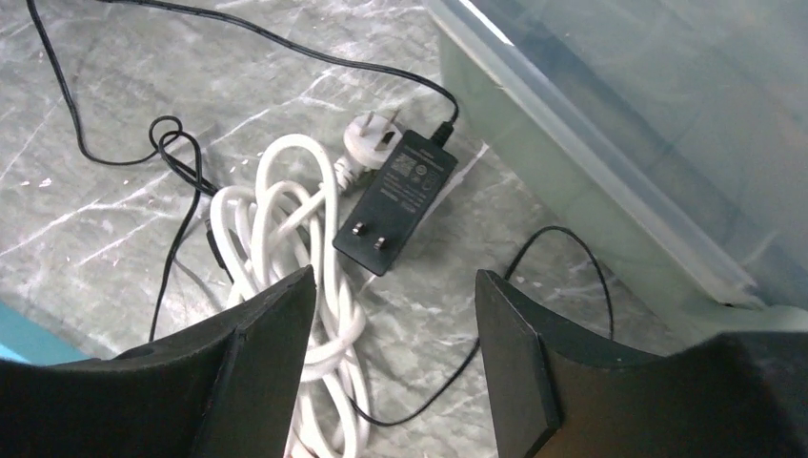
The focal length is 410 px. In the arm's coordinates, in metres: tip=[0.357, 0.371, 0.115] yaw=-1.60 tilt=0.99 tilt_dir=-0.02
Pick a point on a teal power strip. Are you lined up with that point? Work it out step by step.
Teal power strip: pixel (31, 345)
Going straight down, the gripper lands at: (405, 278)
Error right in the image ≈ -0.210 m
Error up in the image ≈ -0.038 m
Image right, in the arm's axes = (cos(yaw), sin(yaw)) = (cos(-1.60), sin(-1.60)) = (-0.029, -1.000)
Image up, in the arm's axes = (-sin(yaw), cos(yaw)) = (1.000, -0.029)
Move = error right × image right + error up × image up = -0.210 × (-0.029, -1.000) + (-0.038) × (1.000, -0.029) = (-0.032, 0.211) m
Goal = tip + move = (0.357, 0.371) + (-0.032, 0.211) = (0.325, 0.582) m
Length of the move = √((-0.032)² + 0.211²) = 0.213 m
Lined up (within 0.02 m)? 0.213 ≥ 0.02, so no
